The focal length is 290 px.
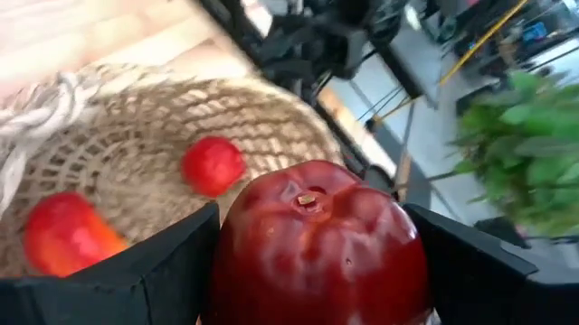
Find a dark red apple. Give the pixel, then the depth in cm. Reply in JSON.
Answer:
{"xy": [318, 244], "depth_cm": 7.3}

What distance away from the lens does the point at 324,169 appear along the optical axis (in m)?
0.098

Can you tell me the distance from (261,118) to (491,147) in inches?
11.37

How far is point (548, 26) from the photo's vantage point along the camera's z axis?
4.090 meters

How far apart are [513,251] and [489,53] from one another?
5.768m

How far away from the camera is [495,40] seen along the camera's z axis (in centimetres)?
448.3

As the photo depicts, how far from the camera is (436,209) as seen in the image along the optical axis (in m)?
2.972

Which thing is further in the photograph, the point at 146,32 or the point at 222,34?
the point at 222,34

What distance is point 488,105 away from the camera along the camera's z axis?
0.375 metres

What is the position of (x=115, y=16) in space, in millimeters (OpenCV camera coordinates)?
(-260, -224, 438)

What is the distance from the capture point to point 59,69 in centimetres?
36.2

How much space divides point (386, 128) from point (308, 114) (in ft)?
8.897

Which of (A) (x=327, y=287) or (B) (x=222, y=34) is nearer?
(A) (x=327, y=287)

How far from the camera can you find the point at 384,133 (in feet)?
8.916

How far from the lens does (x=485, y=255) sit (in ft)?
0.222

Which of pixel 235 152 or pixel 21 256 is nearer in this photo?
pixel 21 256

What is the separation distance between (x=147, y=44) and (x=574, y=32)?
5640 mm

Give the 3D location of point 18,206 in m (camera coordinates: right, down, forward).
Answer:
(-0.258, 0.041, 0.278)
